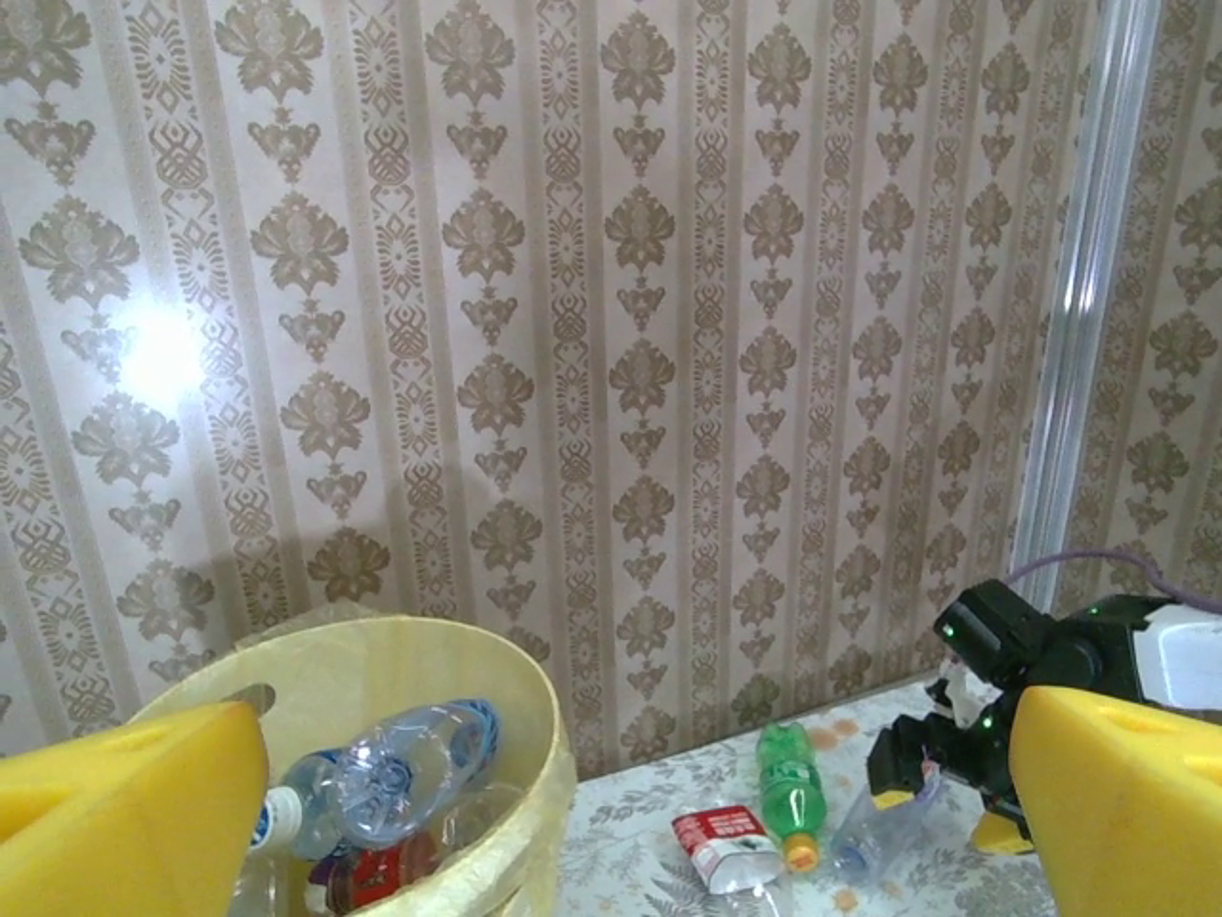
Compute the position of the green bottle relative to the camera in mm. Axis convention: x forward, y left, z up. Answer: (692, -166, -325)
